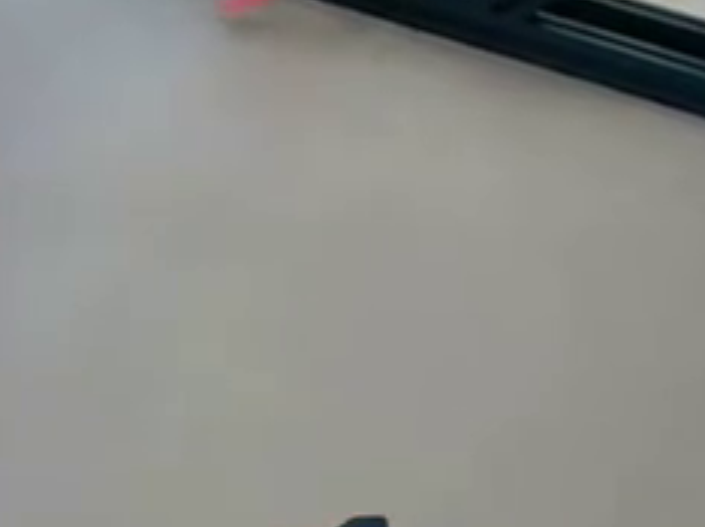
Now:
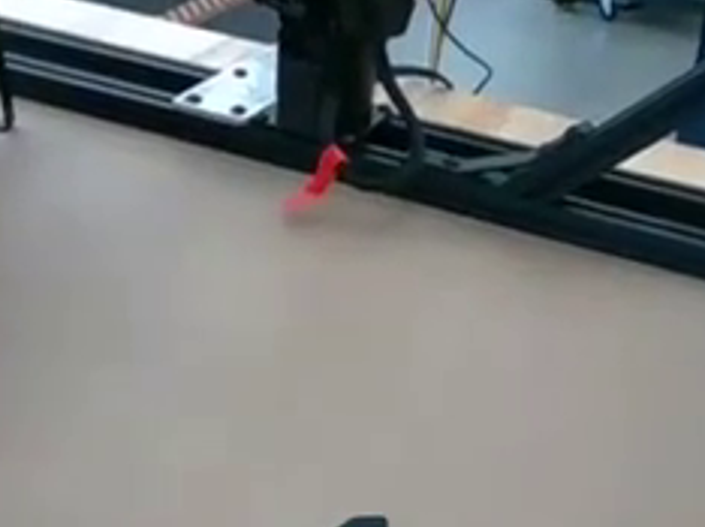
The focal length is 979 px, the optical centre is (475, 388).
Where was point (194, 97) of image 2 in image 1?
out of view
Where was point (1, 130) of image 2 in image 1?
out of view
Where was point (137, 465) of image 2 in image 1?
[24, 284]
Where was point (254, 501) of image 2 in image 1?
[166, 330]
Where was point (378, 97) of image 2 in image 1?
out of view
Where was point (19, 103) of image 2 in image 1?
out of view
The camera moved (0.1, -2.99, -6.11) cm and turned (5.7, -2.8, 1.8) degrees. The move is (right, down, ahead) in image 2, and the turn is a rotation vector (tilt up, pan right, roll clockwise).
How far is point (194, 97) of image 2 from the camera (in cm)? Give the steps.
Match in image 1: out of view, so can't triangulate
Depth by eye ≈ 64.0 cm
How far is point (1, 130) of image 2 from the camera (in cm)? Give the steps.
Match in image 1: out of view, so can't triangulate
Depth by eye ≈ 62.6 cm
